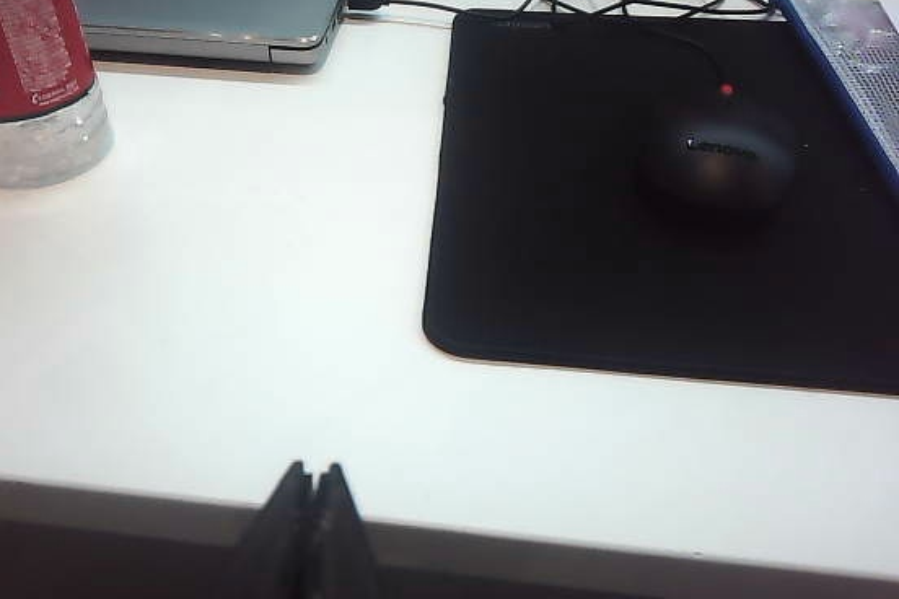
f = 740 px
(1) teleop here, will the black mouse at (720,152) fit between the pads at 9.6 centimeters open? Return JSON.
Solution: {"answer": true}
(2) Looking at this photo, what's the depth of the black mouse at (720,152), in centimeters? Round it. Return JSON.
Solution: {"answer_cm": 30}
